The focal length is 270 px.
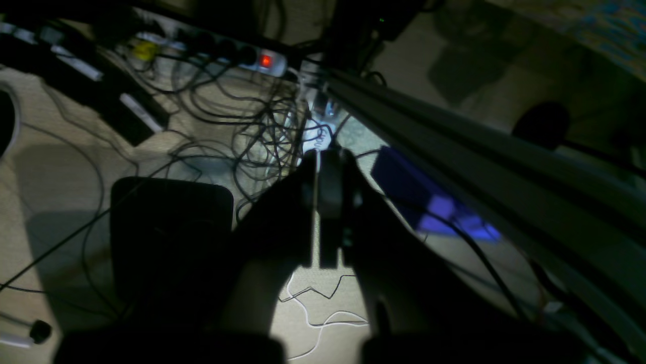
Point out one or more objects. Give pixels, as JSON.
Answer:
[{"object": "power strip", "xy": [262, 60]}]

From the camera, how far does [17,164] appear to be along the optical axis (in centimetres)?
54.7

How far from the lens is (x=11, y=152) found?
53.6 centimetres

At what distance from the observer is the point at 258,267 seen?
0.227 feet

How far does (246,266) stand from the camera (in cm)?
6.4

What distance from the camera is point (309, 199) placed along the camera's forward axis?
0.299 ft
